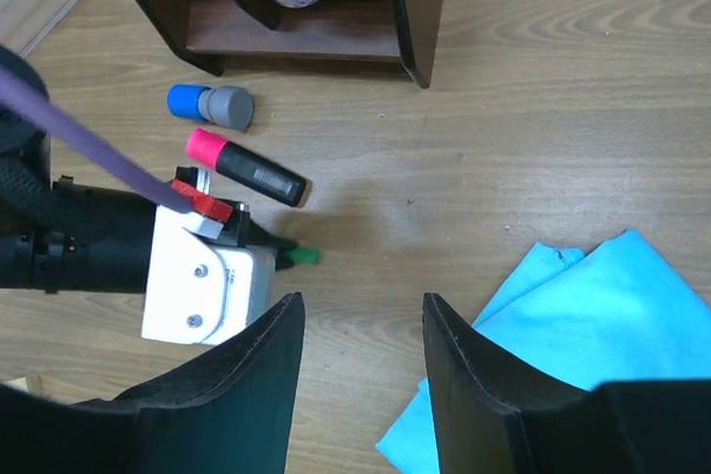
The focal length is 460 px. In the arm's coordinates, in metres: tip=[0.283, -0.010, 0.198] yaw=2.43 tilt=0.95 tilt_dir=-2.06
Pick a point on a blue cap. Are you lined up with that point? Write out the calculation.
Blue cap: pixel (182, 96)
Going straight down, the gripper lands at: (451, 281)
Gap right in the image ≈ -0.205 m
Gap up in the image ≈ 0.148 m
Image right, in the arm's axes = (cos(yaw), sin(yaw)) = (cos(2.43), sin(2.43)) = (-0.757, 0.653)
Image up, in the arm's axes = (-sin(yaw), cos(yaw)) = (-0.653, -0.757)
Move = gap right × image right + gap up × image up = -0.205 × (-0.757, 0.653) + 0.148 × (-0.653, -0.757) = (0.059, -0.246) m
Goal = tip + move = (0.283, -0.010) + (0.059, -0.246) = (0.342, -0.256) m
Distance to move = √(0.059² + (-0.246)²) = 0.253 m
Lined up (within 0.02 m)? 0.253 ≥ 0.02, so no
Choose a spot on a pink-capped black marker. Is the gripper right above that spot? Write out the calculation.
Pink-capped black marker: pixel (214, 151)
Going straight down, the gripper lands at: (451, 281)
Gap right in the image ≈ -0.183 m
Gap up in the image ≈ 0.104 m
Image right, in the arm's axes = (cos(yaw), sin(yaw)) = (cos(2.43), sin(2.43)) = (-0.757, 0.653)
Image up, in the arm's axes = (-sin(yaw), cos(yaw)) = (-0.653, -0.757)
Move = gap right × image right + gap up × image up = -0.183 × (-0.757, 0.653) + 0.104 × (-0.653, -0.757) = (0.071, -0.198) m
Goal = tip + move = (0.283, -0.010) + (0.071, -0.198) = (0.354, -0.208) m
Distance to move = √(0.071² + (-0.198)²) = 0.210 m
Lined up (within 0.02 m)? 0.210 ≥ 0.02, so no
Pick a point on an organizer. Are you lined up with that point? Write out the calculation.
Organizer: pixel (379, 19)
Going straight down, the gripper lands at: (451, 281)
Gap right in the image ≈ -0.036 m
Gap up in the image ≈ 0.170 m
Image right, in the arm's axes = (cos(yaw), sin(yaw)) = (cos(2.43), sin(2.43)) = (-0.757, 0.653)
Image up, in the arm's axes = (-sin(yaw), cos(yaw)) = (-0.653, -0.757)
Move = gap right × image right + gap up × image up = -0.036 × (-0.757, 0.653) + 0.170 × (-0.653, -0.757) = (-0.084, -0.152) m
Goal = tip + move = (0.283, -0.010) + (-0.084, -0.152) = (0.199, -0.162) m
Distance to move = √((-0.084)² + (-0.152)²) = 0.174 m
Lined up (within 0.02 m)? 0.174 ≥ 0.02, so no
